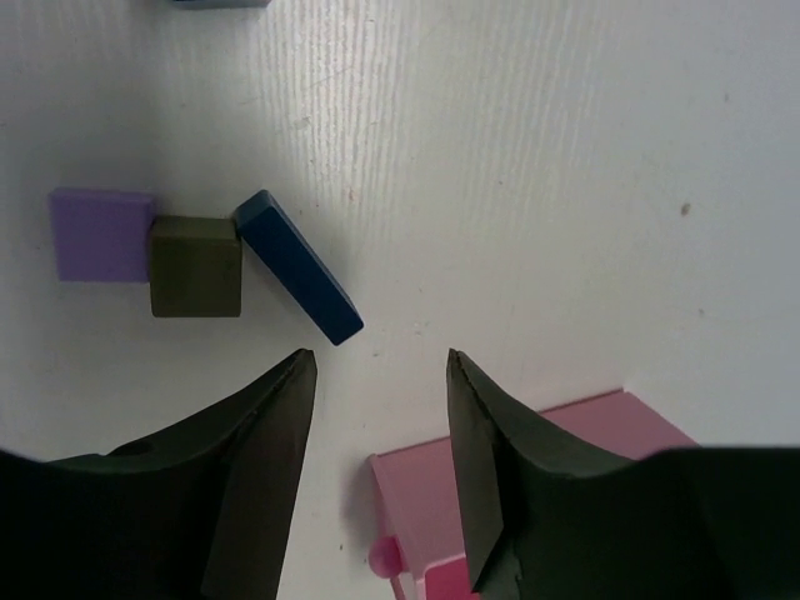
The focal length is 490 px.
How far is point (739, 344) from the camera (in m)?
0.32
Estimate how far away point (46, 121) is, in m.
0.16
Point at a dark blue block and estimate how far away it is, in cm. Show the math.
Location: (298, 265)
Edges: (280, 283), (317, 254)
Size in the image = √((317 − 280)² + (283 − 254)²) = 47 px
Actual size ≈ 1.6 cm
Depth = focal length × actual size / size in the image = 490 × 1.6 / 47 = 16.7 cm
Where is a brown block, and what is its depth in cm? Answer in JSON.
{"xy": [195, 265], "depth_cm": 16.3}
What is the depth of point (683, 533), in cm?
3.3
